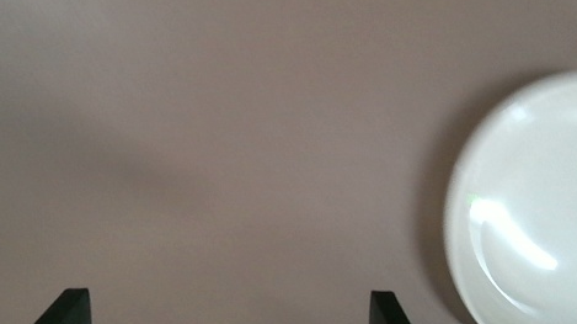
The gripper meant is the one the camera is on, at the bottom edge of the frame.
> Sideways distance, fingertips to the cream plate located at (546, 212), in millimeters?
right 200 millimetres
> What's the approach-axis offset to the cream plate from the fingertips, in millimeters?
150 millimetres
